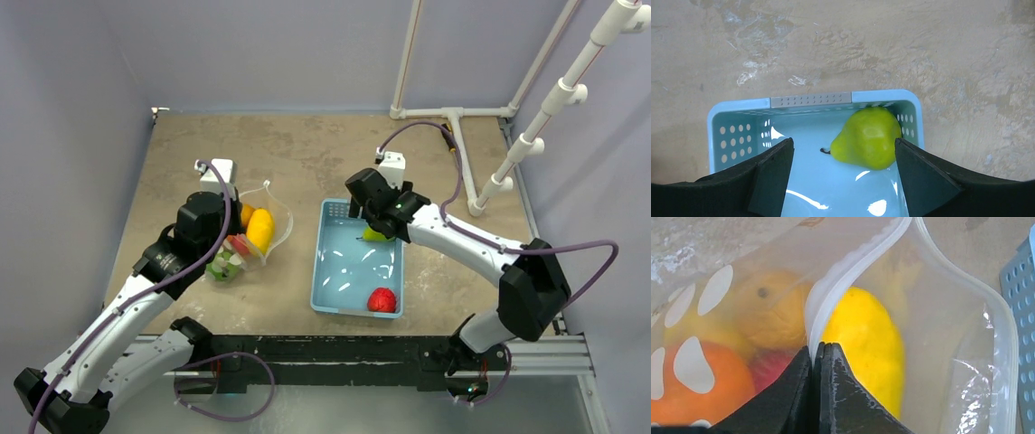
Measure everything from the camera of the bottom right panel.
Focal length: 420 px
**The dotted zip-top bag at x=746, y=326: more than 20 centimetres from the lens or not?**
yep

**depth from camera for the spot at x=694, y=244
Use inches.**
Looking through the camera, the spot at x=694, y=244 is about 15.3 inches away.

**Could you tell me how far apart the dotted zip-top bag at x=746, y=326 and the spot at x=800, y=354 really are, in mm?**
Straight-line distance, the dotted zip-top bag at x=746, y=326 to the spot at x=800, y=354: 160 millimetres.

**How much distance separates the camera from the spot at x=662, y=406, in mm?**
The spot at x=662, y=406 appears at a camera distance of 241 millimetres.

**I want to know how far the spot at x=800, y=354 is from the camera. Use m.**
In camera coordinates, the spot at x=800, y=354 has a depth of 0.129 metres.

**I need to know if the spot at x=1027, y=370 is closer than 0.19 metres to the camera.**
nope

